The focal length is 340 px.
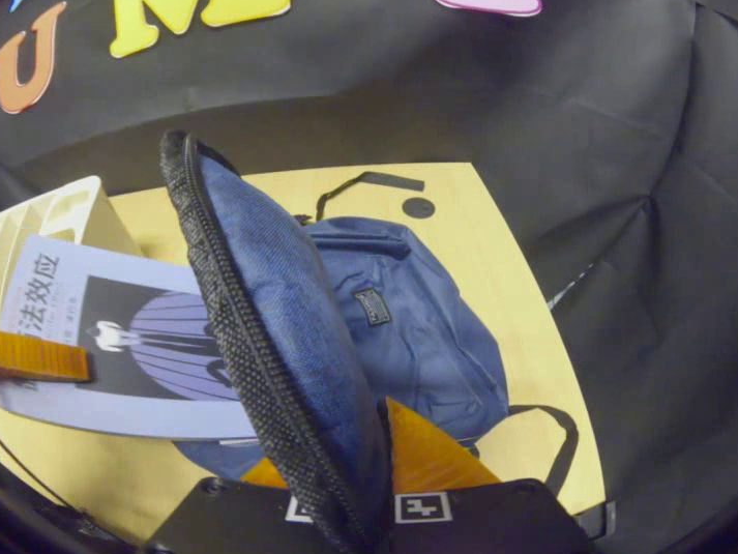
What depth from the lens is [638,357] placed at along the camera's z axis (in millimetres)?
595

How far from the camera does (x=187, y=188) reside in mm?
82

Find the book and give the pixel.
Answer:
[145, 338]

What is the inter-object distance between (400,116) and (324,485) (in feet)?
2.079

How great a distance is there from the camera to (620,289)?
66.9 centimetres

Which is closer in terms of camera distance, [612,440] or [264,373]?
[264,373]

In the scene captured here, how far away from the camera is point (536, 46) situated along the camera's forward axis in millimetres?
403

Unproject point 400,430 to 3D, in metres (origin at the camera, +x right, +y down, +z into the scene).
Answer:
(0.011, 0.062, 0.112)

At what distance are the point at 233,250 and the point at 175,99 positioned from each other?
0.628 m

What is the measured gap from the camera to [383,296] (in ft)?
1.334

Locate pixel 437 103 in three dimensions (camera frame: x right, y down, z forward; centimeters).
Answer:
(12.2, -35.4, 53.1)

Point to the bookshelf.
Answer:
[51,212]

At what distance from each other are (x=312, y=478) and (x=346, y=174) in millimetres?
661

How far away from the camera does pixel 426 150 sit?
632 mm

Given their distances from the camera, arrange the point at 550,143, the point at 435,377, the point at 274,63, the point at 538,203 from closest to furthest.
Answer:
the point at 435,377, the point at 274,63, the point at 550,143, the point at 538,203

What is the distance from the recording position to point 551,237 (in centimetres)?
76.0

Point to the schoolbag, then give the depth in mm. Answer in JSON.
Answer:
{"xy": [413, 327], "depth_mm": 380}

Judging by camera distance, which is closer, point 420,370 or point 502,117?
point 420,370

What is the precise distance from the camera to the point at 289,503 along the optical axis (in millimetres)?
64

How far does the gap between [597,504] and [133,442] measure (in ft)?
1.971
